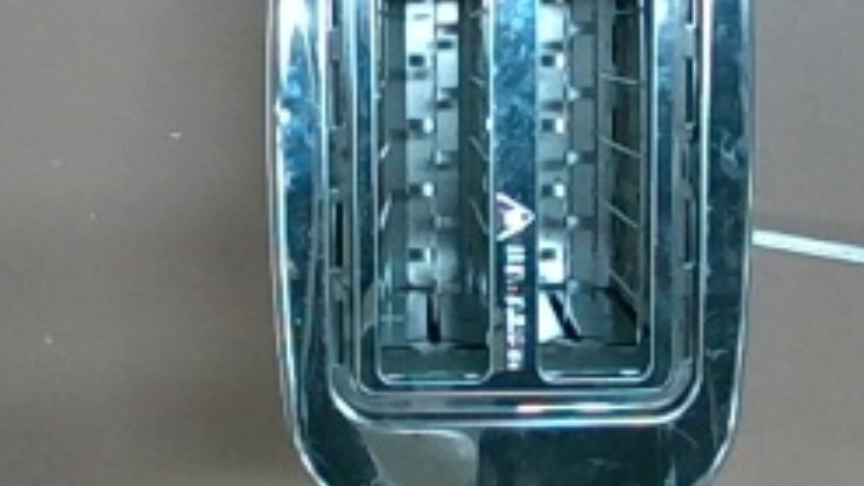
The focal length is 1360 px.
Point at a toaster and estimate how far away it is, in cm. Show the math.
Location: (512, 176)
Edge pixels: (271, 152), (750, 152)
Size in pixels = 750 - 271 = 479 px
Actual size ≈ 15.3 cm
Depth = focal length × actual size / size in pixels = 1360 × 15.3 / 479 = 43.4 cm
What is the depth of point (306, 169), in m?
0.43
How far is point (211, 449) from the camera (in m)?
0.62
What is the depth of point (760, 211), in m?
0.61
